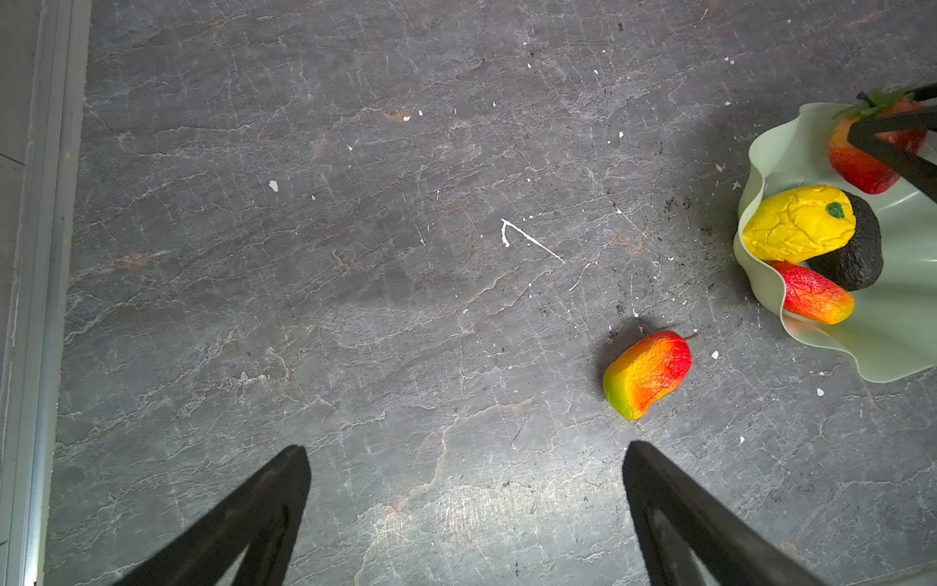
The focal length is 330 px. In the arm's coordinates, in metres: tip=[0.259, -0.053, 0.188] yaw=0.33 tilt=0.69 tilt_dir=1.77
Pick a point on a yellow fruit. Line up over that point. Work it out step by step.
Yellow fruit: at (802, 224)
Spot straight below the gripper: (440, 397)
Error right in the picture ≈ 0.305 m
Error up in the picture ≈ 0.132 m
Picture right, in the arm's axes = (cos(yaw), sin(yaw)) = (cos(0.33), sin(0.33)) = (0.946, 0.324)
Picture up, in the arm's axes = (-sin(yaw), cos(yaw)) = (-0.324, 0.946)
Move = error right × picture right + error up × picture up = 0.305 × (0.946, 0.324) + 0.132 × (-0.324, 0.946) = (0.246, 0.224) m
Goal = tip + move = (0.259, -0.053) + (0.246, 0.224) = (0.505, 0.171) m
Length of the move = √(0.246² + 0.224²) = 0.333 m
Lined up before moving (within 0.02 m)? 0.333 ≥ 0.02, so no
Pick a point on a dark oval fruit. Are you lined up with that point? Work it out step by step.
Dark oval fruit: at (854, 263)
Spot straight below the gripper: (440, 397)
Error right in the picture ≈ 0.383 m
Error up in the picture ≈ 0.109 m
Picture right, in the arm's axes = (cos(yaw), sin(yaw)) = (cos(0.33), sin(0.33)) = (0.946, 0.324)
Picture up, in the arm's axes = (-sin(yaw), cos(yaw)) = (-0.324, 0.946)
Move = error right × picture right + error up × picture up = 0.383 × (0.946, 0.324) + 0.109 × (-0.324, 0.946) = (0.327, 0.227) m
Goal = tip + move = (0.259, -0.053) + (0.327, 0.227) = (0.586, 0.174) m
Length of the move = √(0.327² + 0.227²) = 0.398 m
Lined up (within 0.02 m)? 0.398 ≥ 0.02, so no
